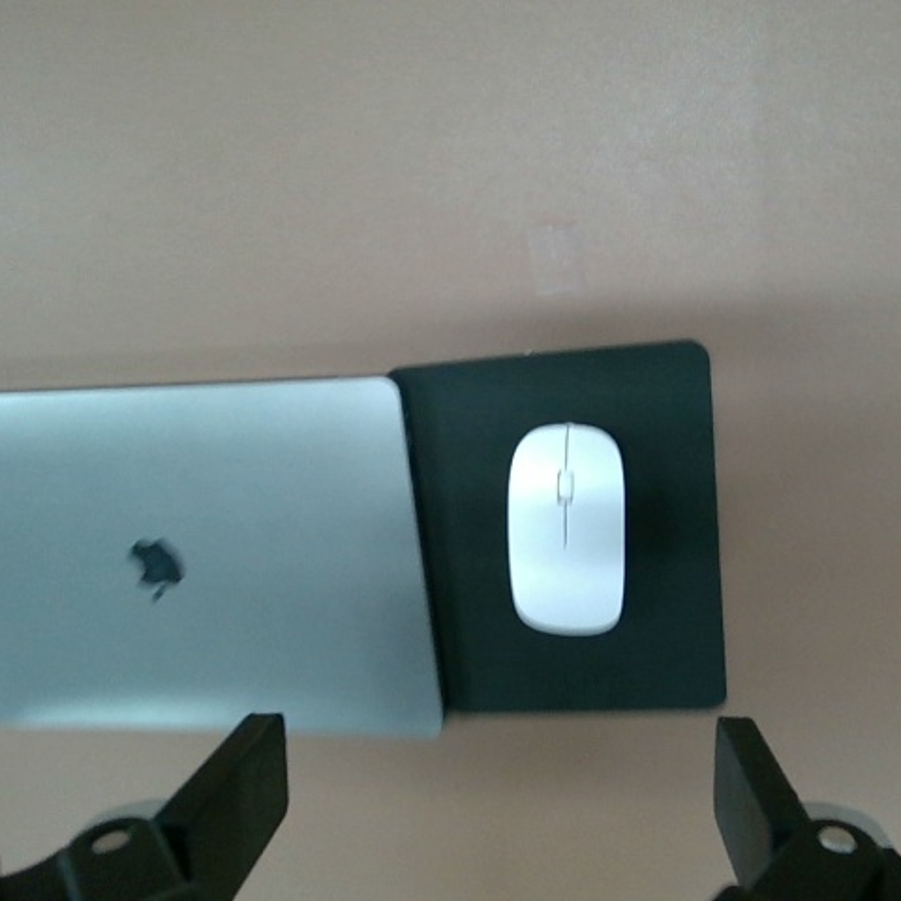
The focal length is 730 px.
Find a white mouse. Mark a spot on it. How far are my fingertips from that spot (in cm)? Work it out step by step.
Where the fingertips would meet: pixel (502, 733), depth ≈ 16.4 cm
White mouse: pixel (565, 470), depth ≈ 35.7 cm
Forward = object depth − fingertip depth = 35.7 − 16.4 = 19.3 cm
Right of the fingertips ≈ 1.9 cm
Down from the fingertips ≈ -5.7 cm
Straight-line distance = √(forward² + right² + down²) = √(19.3² + 1.9² + (-5.7)²) = 20.2 cm
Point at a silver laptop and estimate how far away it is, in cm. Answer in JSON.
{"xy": [186, 554], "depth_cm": 39.7}
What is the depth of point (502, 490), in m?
0.378
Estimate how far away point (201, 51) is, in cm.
33.1
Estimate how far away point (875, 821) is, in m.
0.414
